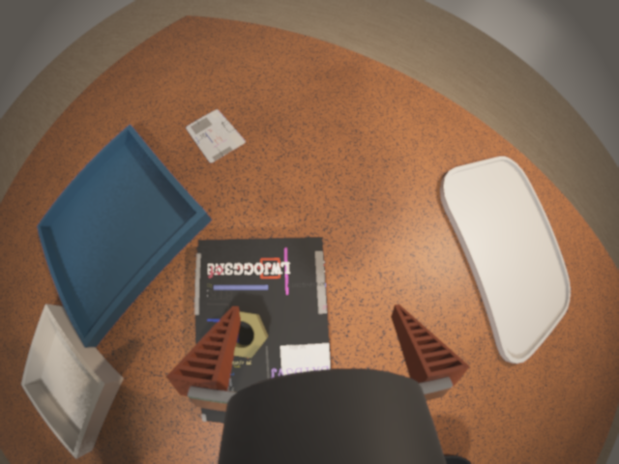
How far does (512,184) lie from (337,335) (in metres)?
0.382

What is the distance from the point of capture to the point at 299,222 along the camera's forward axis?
10.74 inches

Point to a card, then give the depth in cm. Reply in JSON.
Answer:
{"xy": [215, 135], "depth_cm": 30.4}

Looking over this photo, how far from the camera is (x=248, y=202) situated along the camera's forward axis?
0.906 ft

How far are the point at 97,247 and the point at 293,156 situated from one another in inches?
11.20

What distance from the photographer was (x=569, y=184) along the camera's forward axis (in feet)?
4.244

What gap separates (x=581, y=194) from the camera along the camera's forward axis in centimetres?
129.0

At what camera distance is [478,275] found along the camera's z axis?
0.853ft

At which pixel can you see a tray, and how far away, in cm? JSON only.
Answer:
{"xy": [115, 233], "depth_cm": 24.6}

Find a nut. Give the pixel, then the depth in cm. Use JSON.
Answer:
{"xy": [258, 335], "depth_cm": 19.5}

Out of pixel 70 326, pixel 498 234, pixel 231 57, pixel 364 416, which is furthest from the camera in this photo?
pixel 231 57

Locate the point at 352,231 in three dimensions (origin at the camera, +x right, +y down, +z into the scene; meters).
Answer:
(0.048, -0.001, 0.274)

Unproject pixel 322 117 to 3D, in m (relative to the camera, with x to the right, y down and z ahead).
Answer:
(0.019, -0.163, 0.328)

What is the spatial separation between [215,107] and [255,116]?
2.73 inches

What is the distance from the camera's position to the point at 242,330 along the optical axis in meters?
0.214

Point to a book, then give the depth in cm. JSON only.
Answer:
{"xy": [269, 293], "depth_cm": 22.8}

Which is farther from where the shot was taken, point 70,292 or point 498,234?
point 498,234

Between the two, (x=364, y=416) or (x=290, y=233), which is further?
(x=290, y=233)

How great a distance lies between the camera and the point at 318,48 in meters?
0.396

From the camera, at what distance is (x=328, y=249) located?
10.44 inches

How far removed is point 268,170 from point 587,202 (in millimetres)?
2864
